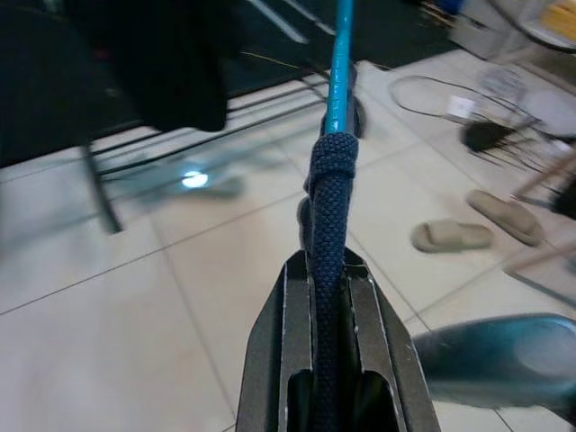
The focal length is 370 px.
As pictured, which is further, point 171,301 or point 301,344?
point 171,301

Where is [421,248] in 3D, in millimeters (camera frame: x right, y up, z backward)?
(406, -105, -1120)

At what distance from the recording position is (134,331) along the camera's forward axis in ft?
2.918

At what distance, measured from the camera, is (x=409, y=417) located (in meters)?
0.062

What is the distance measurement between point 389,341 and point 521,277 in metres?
1.200

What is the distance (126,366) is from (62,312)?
218mm

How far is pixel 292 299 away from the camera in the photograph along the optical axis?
7.6 centimetres

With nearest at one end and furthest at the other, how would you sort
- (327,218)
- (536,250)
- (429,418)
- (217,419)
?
(429,418) < (327,218) < (217,419) < (536,250)

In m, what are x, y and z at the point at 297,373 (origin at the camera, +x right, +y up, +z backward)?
(0.001, -0.028, -0.063)

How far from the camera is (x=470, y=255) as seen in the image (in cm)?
110.8

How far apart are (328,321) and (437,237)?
1134 mm

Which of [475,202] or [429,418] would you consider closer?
[429,418]

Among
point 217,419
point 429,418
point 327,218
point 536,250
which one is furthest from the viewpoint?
point 536,250

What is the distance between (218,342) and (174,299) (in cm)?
16.5

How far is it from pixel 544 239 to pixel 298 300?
1.369 m

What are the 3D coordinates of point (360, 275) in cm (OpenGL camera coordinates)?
(1.6, -1.4, -8.3)

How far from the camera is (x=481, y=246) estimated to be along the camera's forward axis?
1129 mm

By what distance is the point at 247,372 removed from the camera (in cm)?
6.8

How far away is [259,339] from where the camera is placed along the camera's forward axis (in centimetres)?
7.2

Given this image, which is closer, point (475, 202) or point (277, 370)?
point (277, 370)

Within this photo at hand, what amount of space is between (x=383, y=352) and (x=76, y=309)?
1.020 meters

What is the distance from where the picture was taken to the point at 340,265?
87 millimetres

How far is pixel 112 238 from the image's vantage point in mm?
1027
